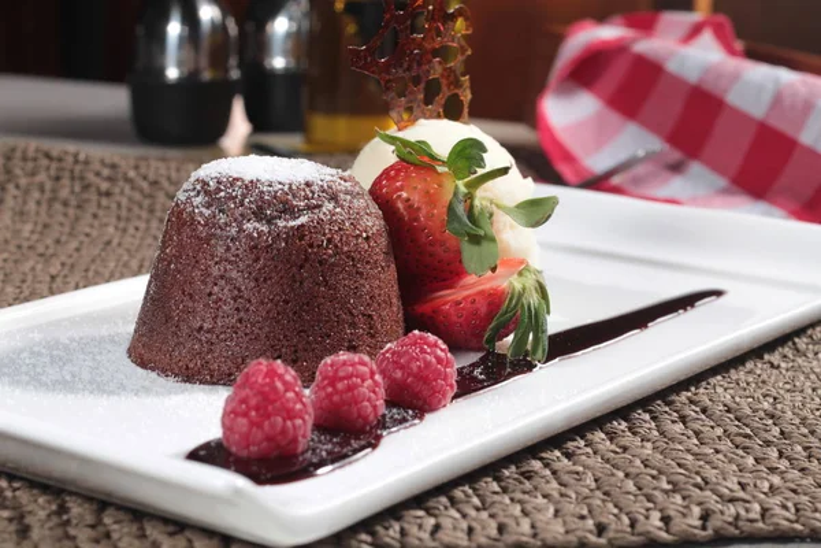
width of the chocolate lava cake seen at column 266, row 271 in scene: 6.8 centimeters
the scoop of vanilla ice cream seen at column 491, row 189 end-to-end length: 5.6 centimeters
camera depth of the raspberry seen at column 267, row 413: 44.0 centimeters
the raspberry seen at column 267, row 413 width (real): 2.2 centimeters
